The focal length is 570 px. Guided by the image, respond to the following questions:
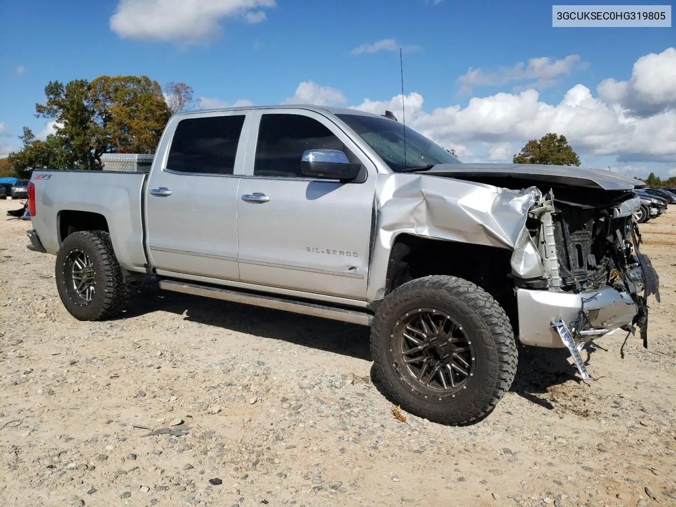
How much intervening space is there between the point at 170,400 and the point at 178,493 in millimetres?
1163

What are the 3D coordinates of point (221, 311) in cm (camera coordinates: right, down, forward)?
(-125, 63, 615)

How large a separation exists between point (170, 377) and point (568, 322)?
2.84 meters

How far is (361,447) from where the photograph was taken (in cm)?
333

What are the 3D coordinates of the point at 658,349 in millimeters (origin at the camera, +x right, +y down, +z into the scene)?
(2854, 857, 5102)

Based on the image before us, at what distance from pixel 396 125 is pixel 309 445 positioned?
2852mm

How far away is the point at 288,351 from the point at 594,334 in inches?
96.1

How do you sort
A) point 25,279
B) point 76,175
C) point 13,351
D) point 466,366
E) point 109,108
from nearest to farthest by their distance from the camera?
point 466,366 → point 13,351 → point 76,175 → point 25,279 → point 109,108

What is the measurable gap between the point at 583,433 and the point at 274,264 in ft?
7.95

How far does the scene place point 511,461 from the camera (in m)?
3.21

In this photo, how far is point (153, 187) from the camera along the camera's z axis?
5102 mm

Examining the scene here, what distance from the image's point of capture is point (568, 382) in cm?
443

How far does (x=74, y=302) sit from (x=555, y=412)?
450 centimetres

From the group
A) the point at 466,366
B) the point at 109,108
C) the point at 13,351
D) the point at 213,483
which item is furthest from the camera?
the point at 109,108

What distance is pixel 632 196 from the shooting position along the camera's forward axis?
13.8 feet

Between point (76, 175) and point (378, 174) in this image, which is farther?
point (76, 175)

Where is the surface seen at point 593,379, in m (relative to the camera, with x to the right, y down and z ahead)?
(1.98, 0.98, 4.43)

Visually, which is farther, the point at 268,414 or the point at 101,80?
the point at 101,80

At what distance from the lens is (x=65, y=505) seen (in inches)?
106

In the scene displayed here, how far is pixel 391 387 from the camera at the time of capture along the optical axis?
3.78 meters

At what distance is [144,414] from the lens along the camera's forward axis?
3676 mm

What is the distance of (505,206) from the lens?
11.1 ft

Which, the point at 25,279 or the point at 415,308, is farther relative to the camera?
the point at 25,279
